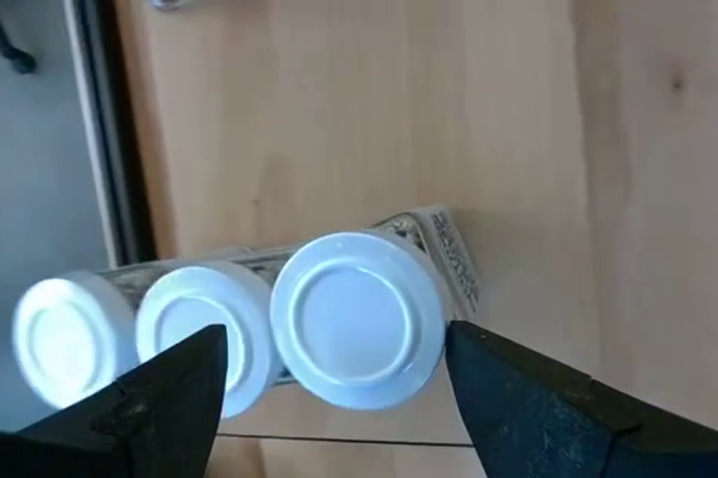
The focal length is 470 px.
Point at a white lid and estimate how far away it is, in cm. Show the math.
Position in the image: (207, 294)
Endpoints: (153, 285), (279, 373)
Span in the image = √((279 − 153)² + (373 − 285)²) = 154 px
Real span ≈ 4.2 cm
Depth = focal length × real span / span in the image = 470 × 4.2 / 154 = 12.8 cm
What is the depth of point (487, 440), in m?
0.09
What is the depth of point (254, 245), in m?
0.24
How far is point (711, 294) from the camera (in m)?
0.21
